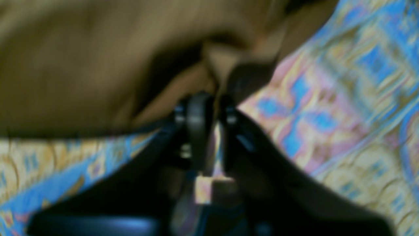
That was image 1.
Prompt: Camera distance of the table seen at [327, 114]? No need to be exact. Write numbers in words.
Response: five inches

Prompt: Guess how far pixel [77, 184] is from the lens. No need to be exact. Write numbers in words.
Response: five inches

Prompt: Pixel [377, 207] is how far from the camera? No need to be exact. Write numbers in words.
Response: five inches

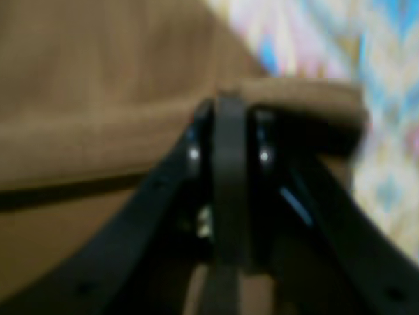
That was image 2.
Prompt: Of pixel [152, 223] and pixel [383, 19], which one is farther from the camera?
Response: pixel [383, 19]

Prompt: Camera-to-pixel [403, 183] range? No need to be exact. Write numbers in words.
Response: six inches

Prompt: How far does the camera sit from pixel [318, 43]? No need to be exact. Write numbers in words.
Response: seven inches

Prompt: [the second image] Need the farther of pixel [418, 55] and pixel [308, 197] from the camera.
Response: pixel [418, 55]

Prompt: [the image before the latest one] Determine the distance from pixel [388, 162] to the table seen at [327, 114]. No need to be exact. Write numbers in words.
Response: two inches

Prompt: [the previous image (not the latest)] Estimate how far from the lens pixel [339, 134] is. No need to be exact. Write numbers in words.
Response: five inches

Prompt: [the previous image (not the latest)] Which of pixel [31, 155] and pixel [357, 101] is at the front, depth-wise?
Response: pixel [31, 155]

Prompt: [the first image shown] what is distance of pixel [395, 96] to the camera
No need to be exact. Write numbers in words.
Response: six inches

